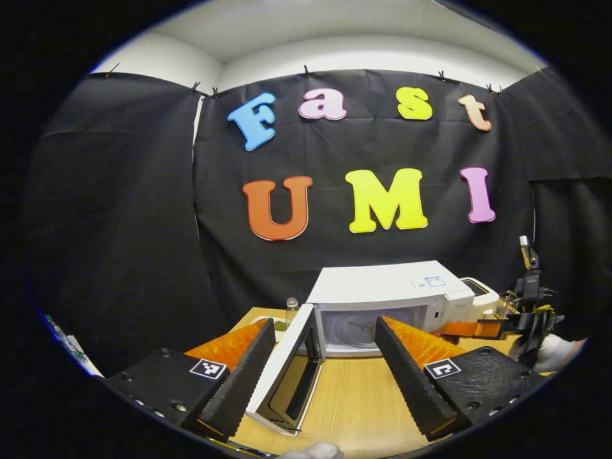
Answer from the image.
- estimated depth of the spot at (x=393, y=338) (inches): 4
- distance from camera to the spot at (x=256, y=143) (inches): 32
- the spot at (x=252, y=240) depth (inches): 33
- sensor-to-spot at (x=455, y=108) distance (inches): 25
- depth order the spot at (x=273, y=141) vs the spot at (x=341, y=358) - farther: spot at (x=273, y=141)
